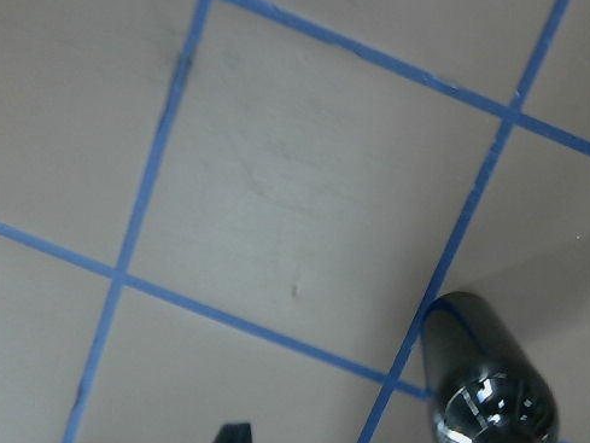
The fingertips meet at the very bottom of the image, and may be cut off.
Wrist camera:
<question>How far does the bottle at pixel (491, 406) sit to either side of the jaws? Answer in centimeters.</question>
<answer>right by 4.9 centimeters</answer>
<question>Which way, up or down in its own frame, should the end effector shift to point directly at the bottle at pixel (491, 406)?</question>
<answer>down</answer>
